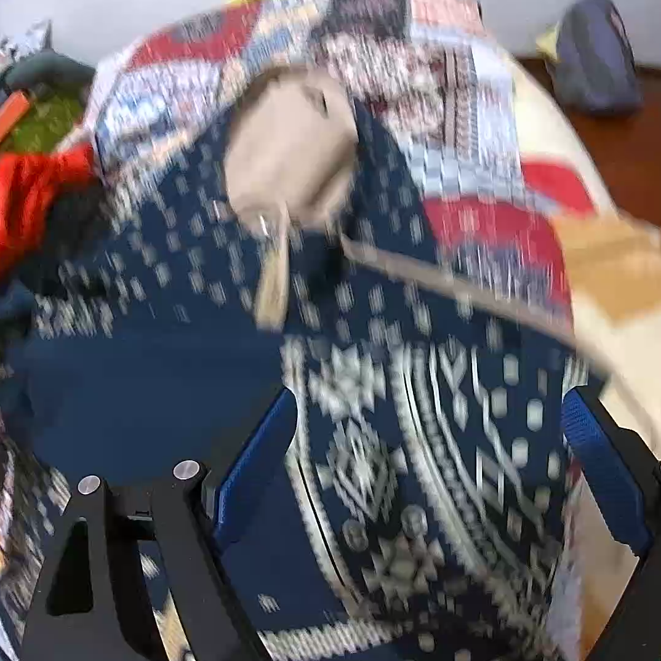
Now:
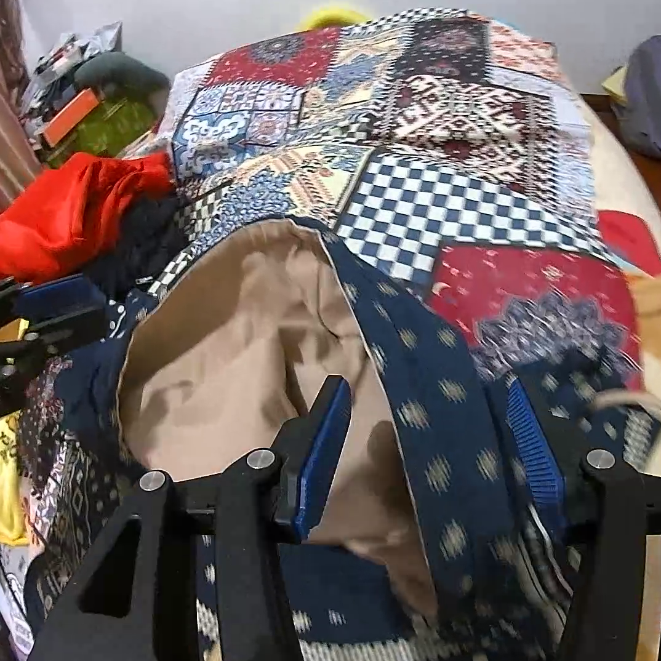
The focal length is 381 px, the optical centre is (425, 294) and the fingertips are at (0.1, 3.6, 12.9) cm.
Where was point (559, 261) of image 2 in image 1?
[480, 209]
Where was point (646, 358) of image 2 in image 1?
[576, 303]
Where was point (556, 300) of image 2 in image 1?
[476, 248]
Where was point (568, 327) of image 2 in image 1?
[489, 274]
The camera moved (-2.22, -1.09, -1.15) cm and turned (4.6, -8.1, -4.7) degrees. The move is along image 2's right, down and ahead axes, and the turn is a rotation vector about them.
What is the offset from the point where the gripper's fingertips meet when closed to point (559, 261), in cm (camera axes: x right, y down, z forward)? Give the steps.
In image 1: (480, 209)
Lens distortion: too large to triangulate
Depth by eye ~ 29.1 cm
Right of the camera ~ 10.7 cm
Down from the camera ~ -2.6 cm
Offset = (right, down, depth) - fingertips = (10.7, -2.6, 29.1) - (0.1, 3.6, 12.9) = (10.6, -6.2, 16.2) cm
If I closed now, would that point be between the fingertips? no
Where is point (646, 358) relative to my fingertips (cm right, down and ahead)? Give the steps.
In image 1: (576, 303)
Lens distortion: too large to triangulate
Depth by eye ~ 22.8 cm
Right of the camera ~ 15.2 cm
Down from the camera ~ 4.4 cm
Offset = (right, down, depth) - fingertips = (15.2, 4.4, 22.8) - (0.1, 3.6, 12.9) = (15.1, 0.8, 9.9) cm
If I closed now, would that point be between the fingertips? no
